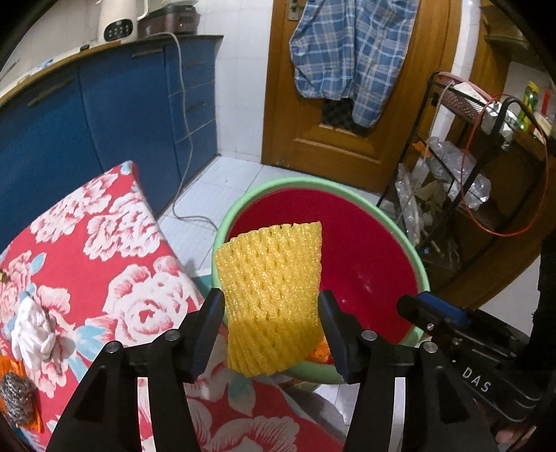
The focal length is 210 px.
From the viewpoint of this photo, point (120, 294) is 5.7 inches away.
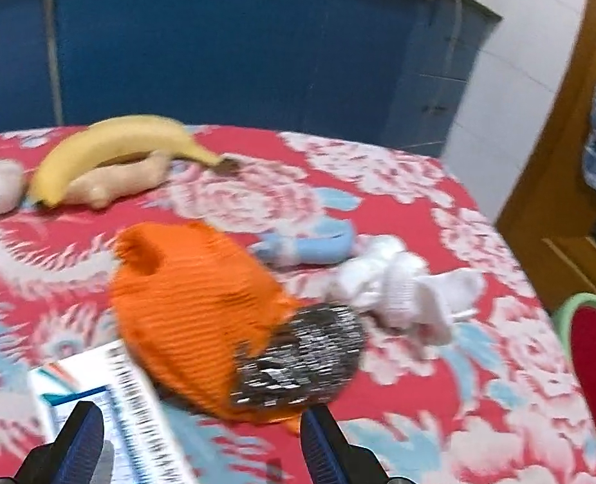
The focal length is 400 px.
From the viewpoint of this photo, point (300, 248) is 9.6 inches away.
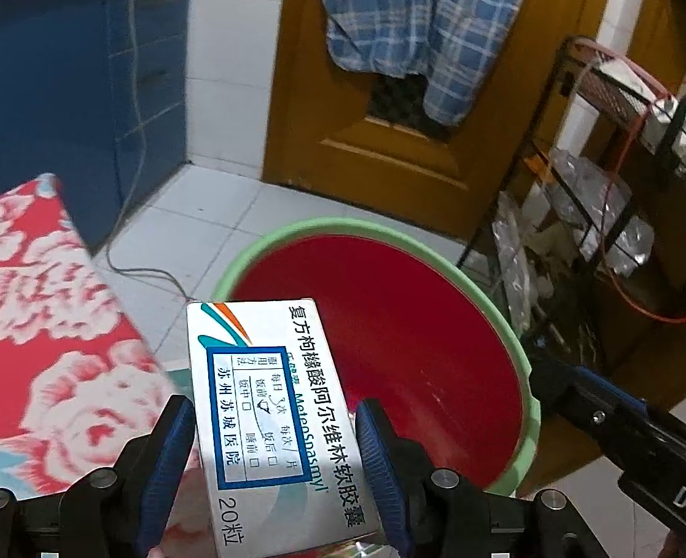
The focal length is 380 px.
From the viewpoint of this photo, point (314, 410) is 4.5 inches away.
